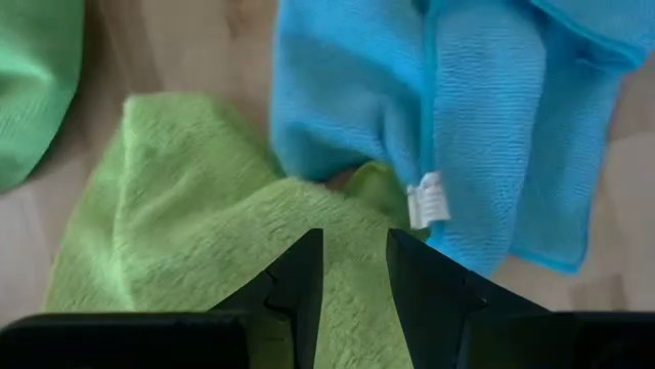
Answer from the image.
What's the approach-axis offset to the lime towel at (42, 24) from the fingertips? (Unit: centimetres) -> about 9.4 cm
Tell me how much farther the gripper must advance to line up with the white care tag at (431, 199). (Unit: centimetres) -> about 3.4 cm
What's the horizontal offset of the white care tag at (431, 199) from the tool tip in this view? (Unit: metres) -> right: 0.033 m
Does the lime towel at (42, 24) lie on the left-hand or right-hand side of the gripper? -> left
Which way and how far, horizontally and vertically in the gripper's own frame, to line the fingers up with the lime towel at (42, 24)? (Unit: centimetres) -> left: 16.2 cm, up: 7.7 cm
